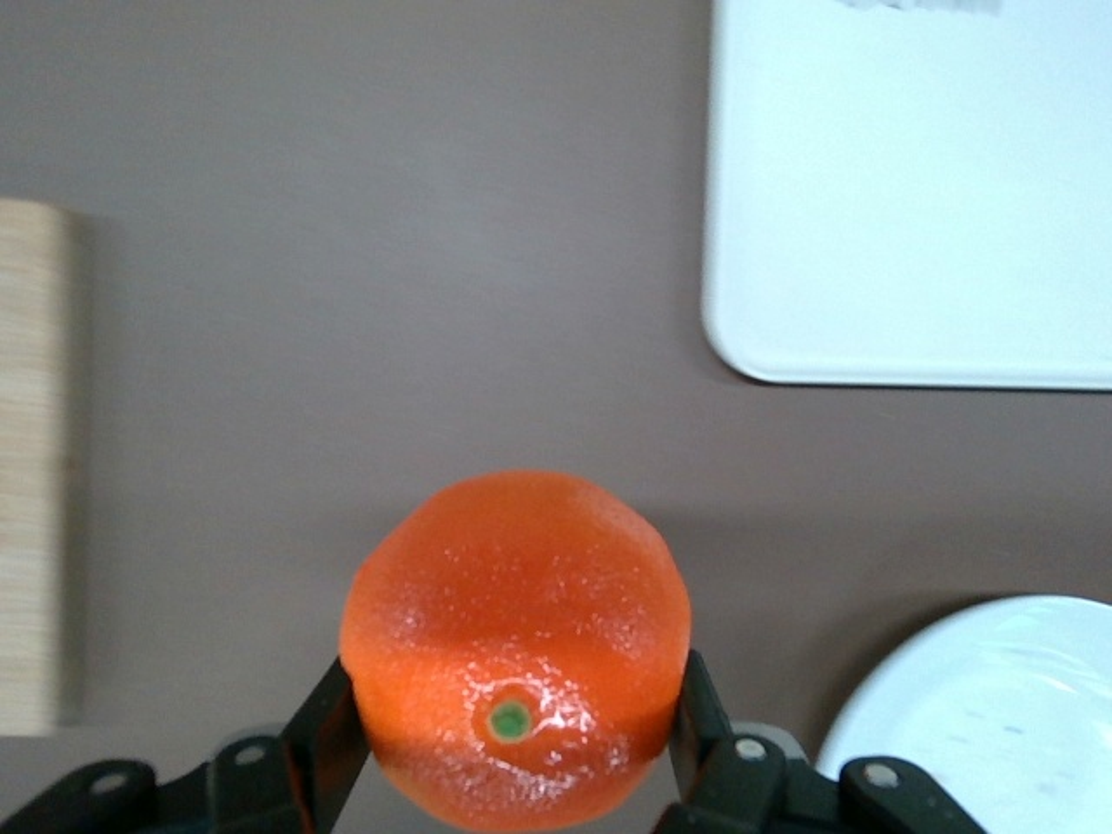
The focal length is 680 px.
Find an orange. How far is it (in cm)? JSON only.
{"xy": [515, 629], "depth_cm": 12.8}
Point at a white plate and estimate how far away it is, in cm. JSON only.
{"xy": [994, 699], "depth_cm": 35.3}
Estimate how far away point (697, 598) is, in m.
0.34
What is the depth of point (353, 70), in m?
0.30
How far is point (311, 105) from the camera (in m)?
0.30
